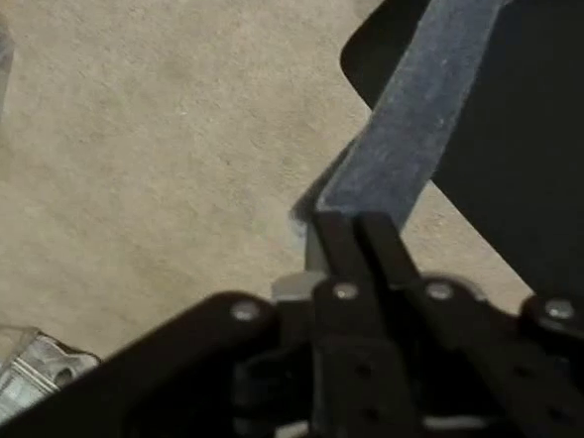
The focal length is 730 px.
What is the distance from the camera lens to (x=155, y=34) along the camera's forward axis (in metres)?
1.454

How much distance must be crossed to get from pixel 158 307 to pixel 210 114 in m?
0.702

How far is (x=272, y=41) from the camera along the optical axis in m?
1.362

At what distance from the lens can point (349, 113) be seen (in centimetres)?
139.4

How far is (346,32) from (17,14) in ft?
2.527

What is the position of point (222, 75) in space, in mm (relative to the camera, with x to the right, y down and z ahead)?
(-141, -290, 1452)

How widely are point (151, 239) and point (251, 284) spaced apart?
28.7 cm

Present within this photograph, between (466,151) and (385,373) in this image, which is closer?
(385,373)

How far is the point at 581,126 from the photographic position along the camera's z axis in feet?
2.393

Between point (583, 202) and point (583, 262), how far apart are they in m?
0.080

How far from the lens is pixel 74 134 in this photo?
172.3cm

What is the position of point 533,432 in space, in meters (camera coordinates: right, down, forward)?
(0.028, 0.025, 0.090)

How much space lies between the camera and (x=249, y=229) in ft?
5.525

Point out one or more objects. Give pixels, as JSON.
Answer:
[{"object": "strap", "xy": [437, 61]}]

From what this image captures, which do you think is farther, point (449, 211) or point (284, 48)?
point (449, 211)

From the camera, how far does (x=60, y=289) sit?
2163 millimetres

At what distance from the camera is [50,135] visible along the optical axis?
1.760 metres

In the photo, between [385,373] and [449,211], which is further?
[449,211]
